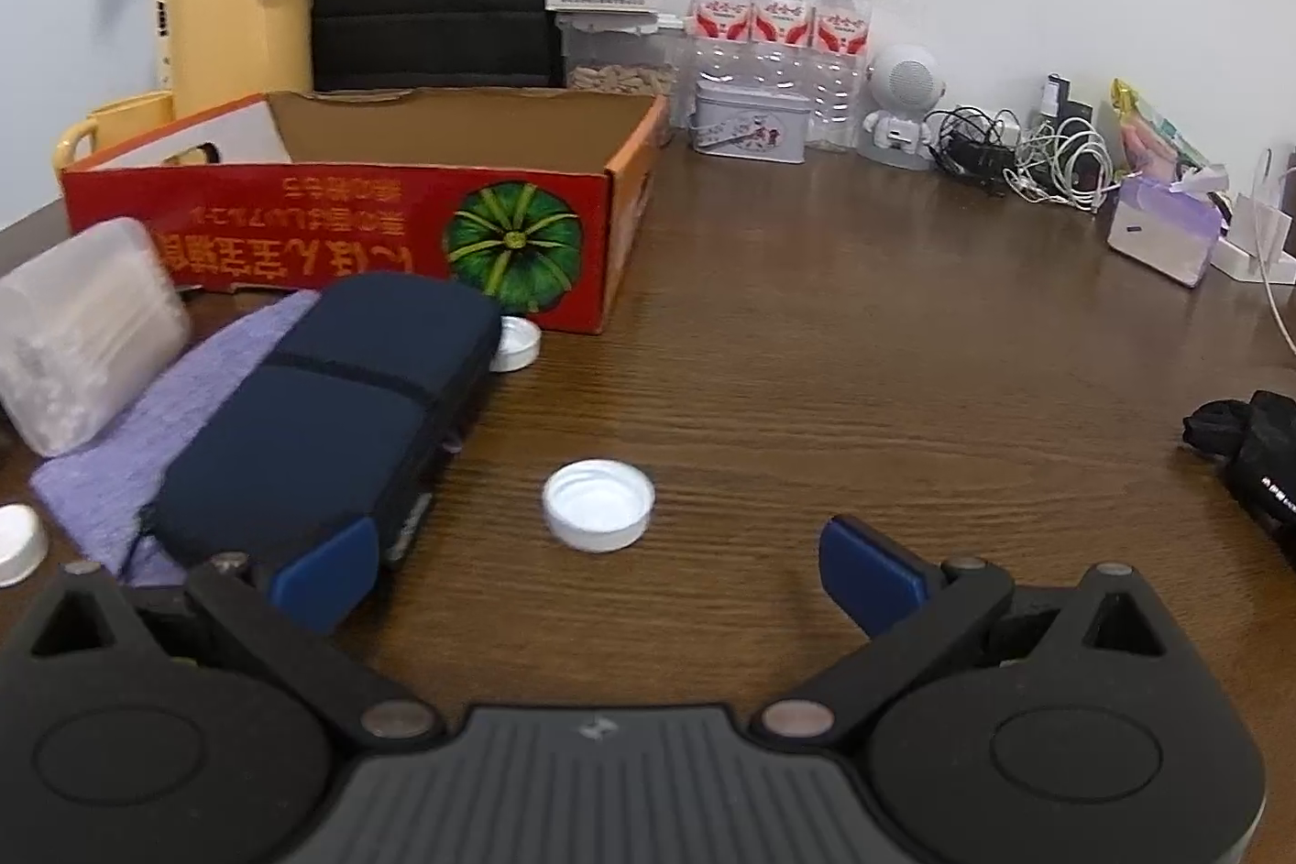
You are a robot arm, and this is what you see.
After a horizontal flip (left swapped with right), which half of the image would the part of the purple cloth at pixel (x=93, y=488) be in, right or left? right
Sweeping your eyes across from the right edge, would the purple cloth at pixel (x=93, y=488) be seen after or before the midpoint? after
